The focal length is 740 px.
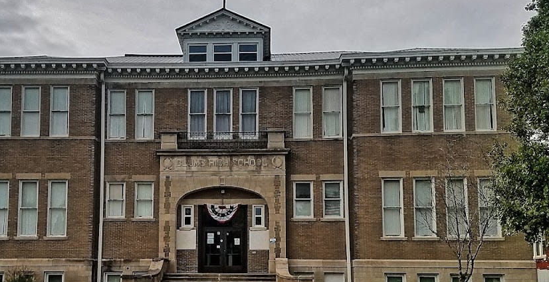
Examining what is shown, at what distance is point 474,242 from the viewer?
27.8 meters

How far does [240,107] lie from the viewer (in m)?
30.7

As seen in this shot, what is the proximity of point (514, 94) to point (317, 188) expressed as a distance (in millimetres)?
11099

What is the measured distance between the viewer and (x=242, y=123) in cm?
3070

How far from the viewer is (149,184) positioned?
98.6 feet

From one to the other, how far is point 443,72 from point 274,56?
9.25 metres

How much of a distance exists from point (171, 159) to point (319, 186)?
605 cm

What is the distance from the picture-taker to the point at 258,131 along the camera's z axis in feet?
99.9

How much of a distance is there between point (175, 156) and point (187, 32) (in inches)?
228

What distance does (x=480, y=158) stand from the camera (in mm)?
28908

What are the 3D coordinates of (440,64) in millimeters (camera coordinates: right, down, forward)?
(6475, -3013, 29503)

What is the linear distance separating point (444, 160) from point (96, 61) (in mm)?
14361

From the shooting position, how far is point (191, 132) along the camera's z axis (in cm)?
3062

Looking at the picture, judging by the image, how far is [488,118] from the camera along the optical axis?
29.4 meters

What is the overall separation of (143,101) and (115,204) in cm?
444

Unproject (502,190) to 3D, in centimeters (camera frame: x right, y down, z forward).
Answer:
(582, 126, 1932)

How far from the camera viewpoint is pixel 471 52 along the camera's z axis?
29168mm

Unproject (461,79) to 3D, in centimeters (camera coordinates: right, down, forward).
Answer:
(731, -241, 2954)
